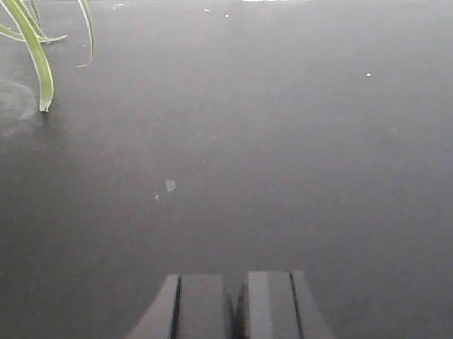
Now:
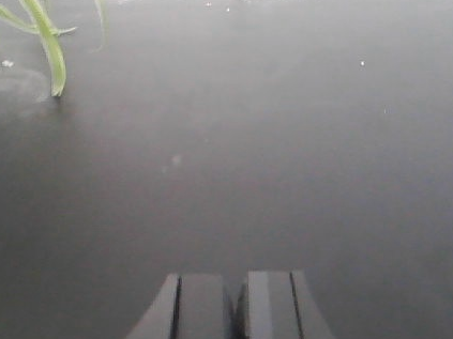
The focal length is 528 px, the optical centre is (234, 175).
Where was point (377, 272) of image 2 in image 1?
[393, 317]
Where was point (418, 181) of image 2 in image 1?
[433, 209]
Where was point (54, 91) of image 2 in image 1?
[41, 106]
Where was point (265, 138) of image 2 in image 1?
[266, 159]
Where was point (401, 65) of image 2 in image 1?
[409, 77]
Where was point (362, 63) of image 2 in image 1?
[369, 75]
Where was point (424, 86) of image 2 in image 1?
[435, 100]
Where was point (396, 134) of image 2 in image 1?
[408, 154]
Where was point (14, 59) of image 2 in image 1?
[0, 70]
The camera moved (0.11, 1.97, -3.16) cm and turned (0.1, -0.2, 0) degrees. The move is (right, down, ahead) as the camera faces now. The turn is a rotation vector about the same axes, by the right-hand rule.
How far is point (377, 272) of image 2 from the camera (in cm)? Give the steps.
Same point in image 1: (393, 317)
Lens distortion: small
Corrected for the turn = (393, 317) rotated by (-0.1, 0.2, 0) degrees = (395, 318)
Shift in y = 318 - 272 = 46 px
Pixels from centre = 318 - 175 = 143 px
Depth = (focal length × move down - pixels from centre × move ahead) / shift = (528 × 1.97 - 143 × (-3.16)) / 46 = (1040.16 - (-451.88)) / 46 = 1492.04 / 46 = 32.4 cm
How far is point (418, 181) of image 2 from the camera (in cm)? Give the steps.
Same point in image 1: (433, 209)
Lens distortion: small
Corrected for the turn = (433, 209) rotated by (-0.1, 0.2, 0) degrees = (435, 210)
Shift in y = 210 - 181 = 29 px
Pixels from centre = 210 - 175 = 35 px
Depth = (focal length × move down - pixels from centre × move ahead) / shift = (528 × 1.97 - 35 × (-3.16)) / 29 = (1040.16 - (-110.6)) / 29 = 1150.76 / 29 = 39.7 cm
